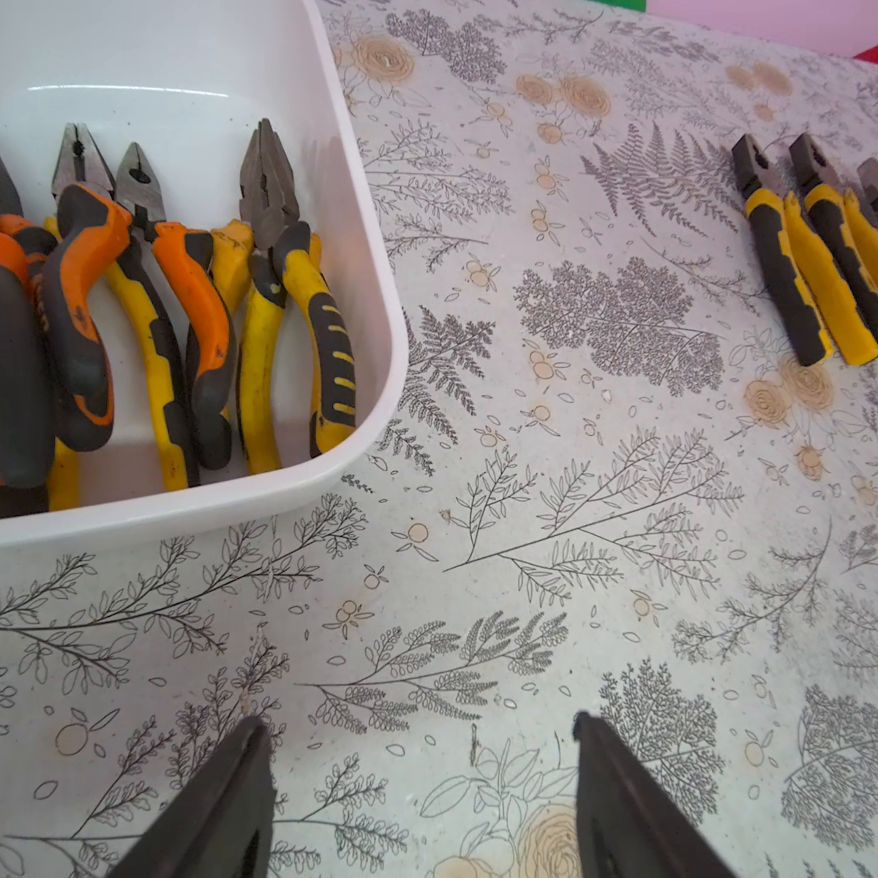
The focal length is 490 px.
In gripper terms, how much left/right and up/down until the tool tip points at the white storage box near (169,71)? In inches, please. Just the number. Use signs: + is right and down.
[-4.8, -5.2]
How far forward is the white storage box near (169,71), measured from the fingertips along where the gripper points? In inches, please. Just the number.
8.3
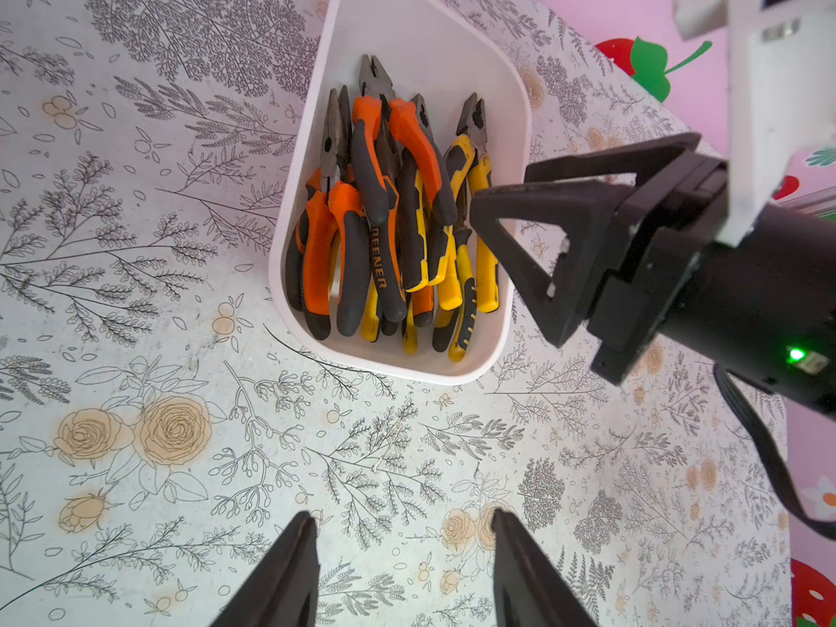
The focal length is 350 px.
In gripper terms, how much left/right and up/down until the tool tip points at the white plastic storage tub near (439,59)? In inches, please. Just the number. Use signs: + is right and down.
[0.7, -5.3]
How far forward is the pliers near (335,214), measured from the fingertips along where the gripper points? In inches, please. Just the number.
6.1
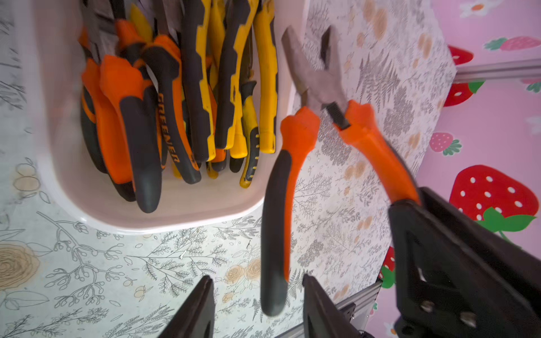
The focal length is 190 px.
In gripper terms, how much left/right and up/down until the tool tip points at the pliers near (318,85)? In inches, please. Just the number. Count right and down as positive.
[1.3, -3.2]
How far forward is the pliers near (318,85), measured from the fingertips along where the gripper points? In inches, please. Just the number.
2.6
